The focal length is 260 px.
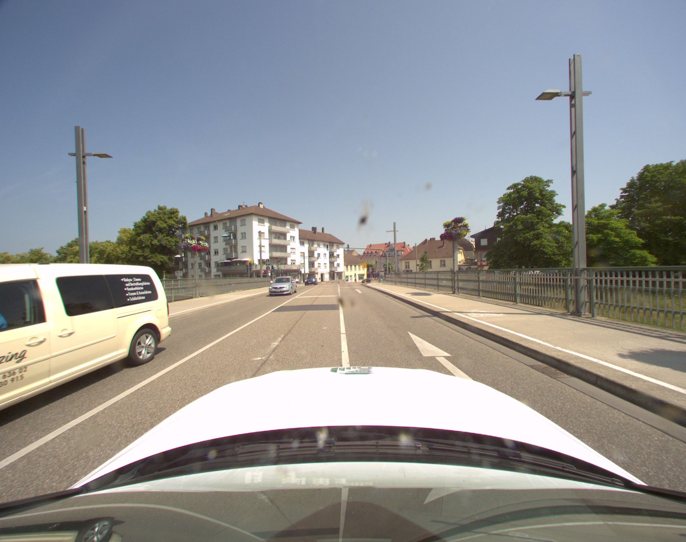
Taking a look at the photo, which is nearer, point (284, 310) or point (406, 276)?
point (284, 310)

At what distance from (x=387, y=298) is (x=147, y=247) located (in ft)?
193

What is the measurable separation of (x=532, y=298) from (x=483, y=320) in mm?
3149

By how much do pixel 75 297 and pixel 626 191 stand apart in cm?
5577

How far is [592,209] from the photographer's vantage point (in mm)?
32512

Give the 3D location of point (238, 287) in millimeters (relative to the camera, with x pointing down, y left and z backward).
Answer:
(1679, 10320, -24325)

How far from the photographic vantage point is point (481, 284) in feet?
38.9

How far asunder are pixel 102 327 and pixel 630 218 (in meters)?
55.5

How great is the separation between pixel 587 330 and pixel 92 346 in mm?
8813

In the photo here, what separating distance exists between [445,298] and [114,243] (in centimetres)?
6955

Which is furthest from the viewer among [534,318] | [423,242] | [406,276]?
[423,242]

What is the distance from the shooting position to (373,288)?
24488 millimetres

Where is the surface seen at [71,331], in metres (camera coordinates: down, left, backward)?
(0.79, 3.60, -3.34)

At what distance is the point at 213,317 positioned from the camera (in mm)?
9608

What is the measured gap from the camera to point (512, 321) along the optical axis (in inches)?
263

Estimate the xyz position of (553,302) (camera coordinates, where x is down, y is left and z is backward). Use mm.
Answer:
(1028, -6439, -8034)

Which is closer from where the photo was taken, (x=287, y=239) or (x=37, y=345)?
(x=37, y=345)

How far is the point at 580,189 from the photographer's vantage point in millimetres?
6962

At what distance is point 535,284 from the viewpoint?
8.70 metres

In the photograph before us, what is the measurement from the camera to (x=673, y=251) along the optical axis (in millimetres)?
32877

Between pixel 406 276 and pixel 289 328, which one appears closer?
pixel 289 328

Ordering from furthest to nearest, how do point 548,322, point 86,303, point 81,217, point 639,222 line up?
1. point 639,222
2. point 81,217
3. point 548,322
4. point 86,303

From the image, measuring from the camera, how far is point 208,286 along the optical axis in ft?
61.6
